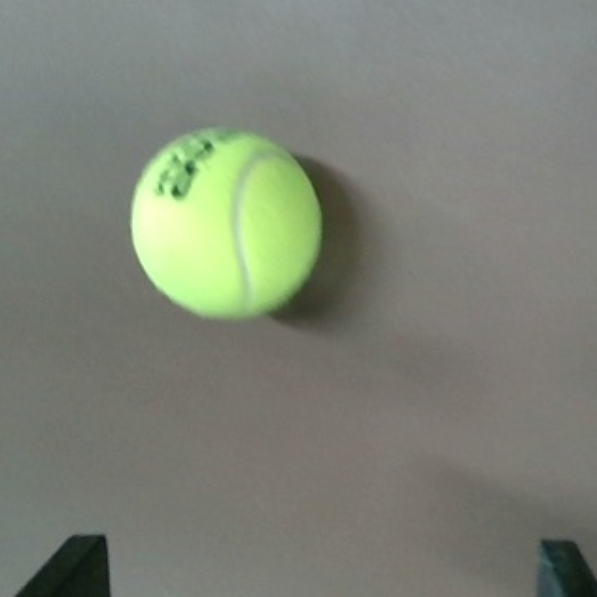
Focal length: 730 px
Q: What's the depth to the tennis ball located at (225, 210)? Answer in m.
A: 0.232
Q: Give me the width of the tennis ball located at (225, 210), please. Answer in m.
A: 0.063
